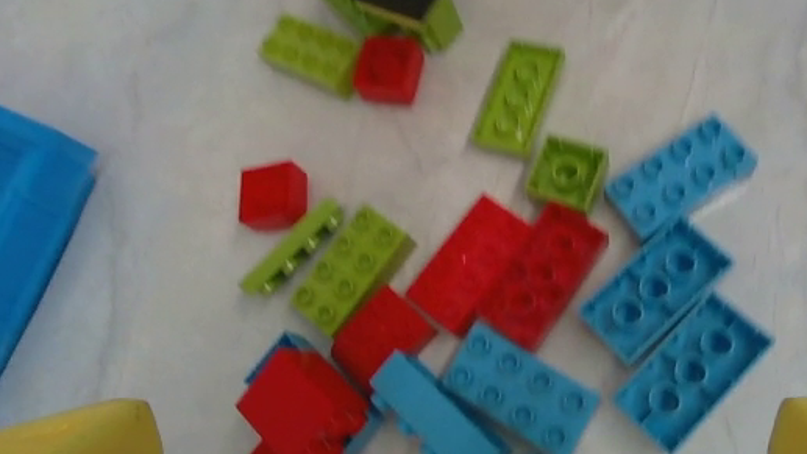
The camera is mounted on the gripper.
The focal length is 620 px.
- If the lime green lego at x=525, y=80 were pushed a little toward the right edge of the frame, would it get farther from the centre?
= yes
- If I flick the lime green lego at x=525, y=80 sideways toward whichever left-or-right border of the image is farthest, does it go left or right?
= left
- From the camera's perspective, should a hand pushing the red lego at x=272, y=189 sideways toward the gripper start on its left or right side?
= left
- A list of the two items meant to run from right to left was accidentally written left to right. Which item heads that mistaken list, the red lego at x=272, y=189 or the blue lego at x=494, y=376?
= the red lego
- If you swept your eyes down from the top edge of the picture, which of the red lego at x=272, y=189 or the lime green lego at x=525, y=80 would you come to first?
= the lime green lego
